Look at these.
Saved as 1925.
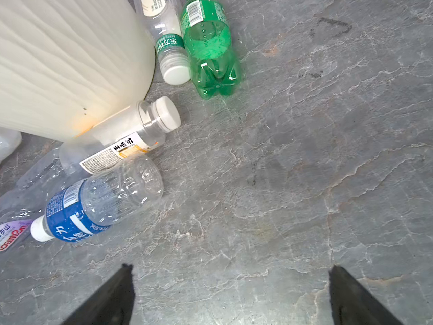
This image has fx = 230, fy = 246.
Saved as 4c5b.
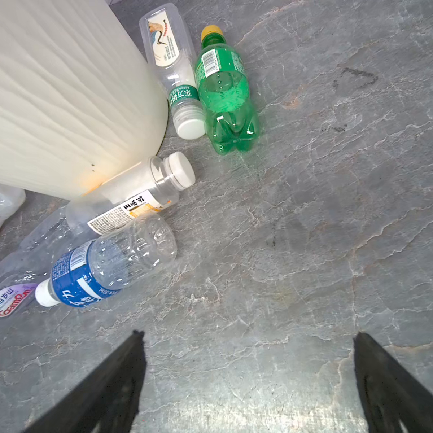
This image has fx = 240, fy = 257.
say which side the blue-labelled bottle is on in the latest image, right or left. Left.
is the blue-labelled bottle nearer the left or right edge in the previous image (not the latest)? Left.
